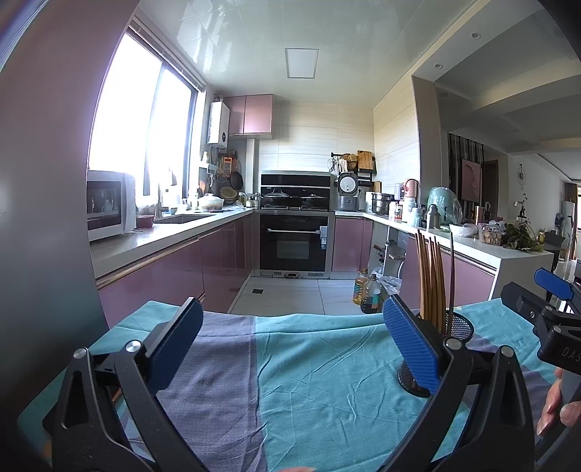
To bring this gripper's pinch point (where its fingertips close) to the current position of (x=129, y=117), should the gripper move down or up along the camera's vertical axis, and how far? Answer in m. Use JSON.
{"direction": "up", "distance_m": 0.864}

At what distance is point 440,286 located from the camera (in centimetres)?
25.8

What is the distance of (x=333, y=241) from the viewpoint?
2.440 m

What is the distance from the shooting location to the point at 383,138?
2.409 meters

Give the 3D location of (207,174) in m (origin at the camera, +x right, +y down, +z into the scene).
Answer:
(-0.922, -0.665, 2.258)

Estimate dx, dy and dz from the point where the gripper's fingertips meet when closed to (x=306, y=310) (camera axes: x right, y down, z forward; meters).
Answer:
(0.120, 0.595, 1.685)

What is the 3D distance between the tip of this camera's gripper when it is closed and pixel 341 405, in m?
0.193

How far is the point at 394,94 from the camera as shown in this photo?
1904 mm

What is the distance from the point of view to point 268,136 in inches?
104.47

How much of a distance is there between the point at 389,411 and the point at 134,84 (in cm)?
198.2

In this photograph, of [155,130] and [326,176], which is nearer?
[155,130]

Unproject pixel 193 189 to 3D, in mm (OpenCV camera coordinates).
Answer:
(-1029, -481, 2162)

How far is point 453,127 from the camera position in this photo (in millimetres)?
2506

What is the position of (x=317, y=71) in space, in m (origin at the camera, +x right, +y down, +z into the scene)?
(0.262, -1.657, 1.818)

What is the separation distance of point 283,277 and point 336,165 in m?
1.550

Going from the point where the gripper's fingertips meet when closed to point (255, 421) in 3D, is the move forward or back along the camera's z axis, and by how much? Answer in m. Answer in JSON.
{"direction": "forward", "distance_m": 0.050}

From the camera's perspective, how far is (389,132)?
2.198m

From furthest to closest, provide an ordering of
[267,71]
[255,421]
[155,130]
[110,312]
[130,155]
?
[267,71]
[155,130]
[130,155]
[110,312]
[255,421]

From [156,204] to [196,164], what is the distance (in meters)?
0.960

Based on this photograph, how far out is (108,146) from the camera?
37.96 inches

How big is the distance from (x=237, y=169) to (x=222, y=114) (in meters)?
0.781

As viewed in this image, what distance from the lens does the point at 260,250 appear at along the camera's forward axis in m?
2.476

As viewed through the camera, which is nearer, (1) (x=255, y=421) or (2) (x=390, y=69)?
(1) (x=255, y=421)

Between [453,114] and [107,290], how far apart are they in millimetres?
3658

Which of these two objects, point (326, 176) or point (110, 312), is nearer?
point (110, 312)

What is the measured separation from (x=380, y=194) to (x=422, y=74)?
1.308m

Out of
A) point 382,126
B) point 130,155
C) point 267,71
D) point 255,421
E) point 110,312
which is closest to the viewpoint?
point 255,421
